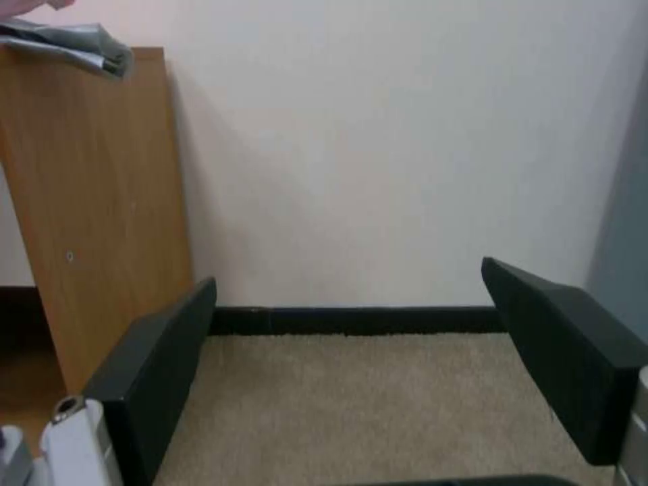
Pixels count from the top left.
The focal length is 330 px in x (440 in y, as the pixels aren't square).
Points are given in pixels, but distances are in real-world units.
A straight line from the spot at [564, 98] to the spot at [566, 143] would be 2.6 inches long.
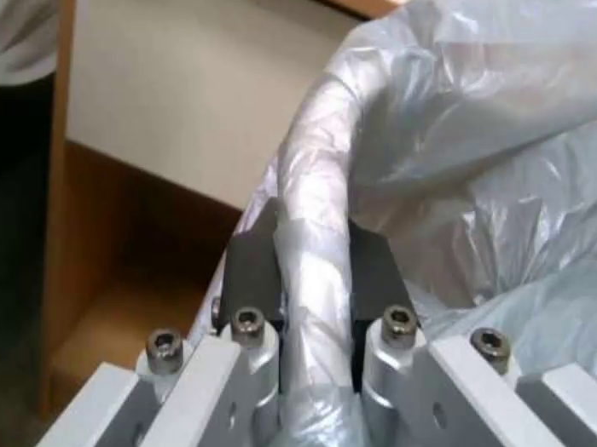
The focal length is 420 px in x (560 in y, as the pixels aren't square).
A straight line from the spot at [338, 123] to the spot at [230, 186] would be 10.0 inches long.
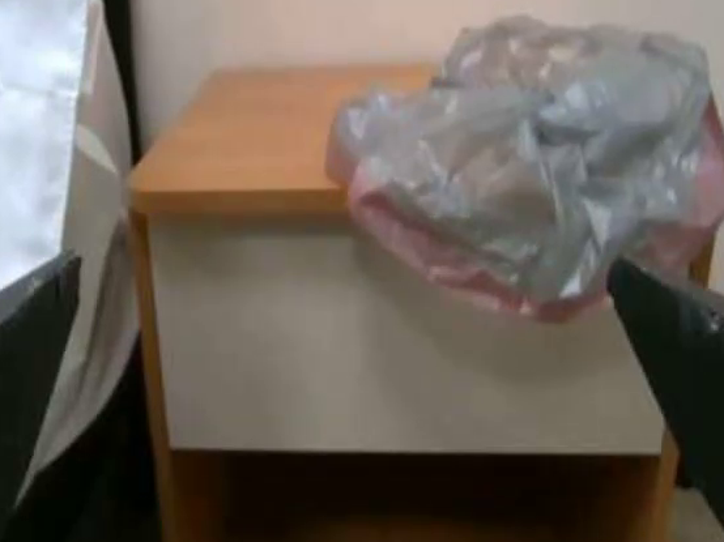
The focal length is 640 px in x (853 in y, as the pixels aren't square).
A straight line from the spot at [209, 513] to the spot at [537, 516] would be 14.6 inches long.
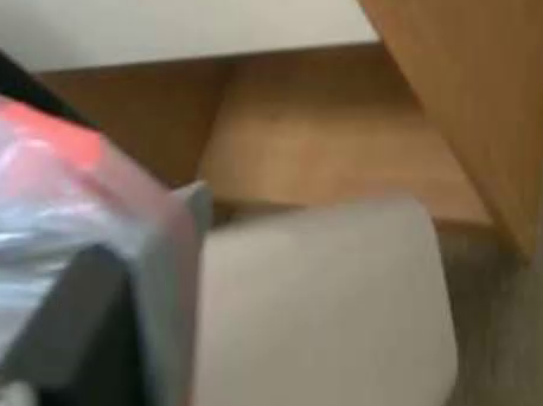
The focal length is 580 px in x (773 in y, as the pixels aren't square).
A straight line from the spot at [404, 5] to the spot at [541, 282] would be 10.8 inches long.
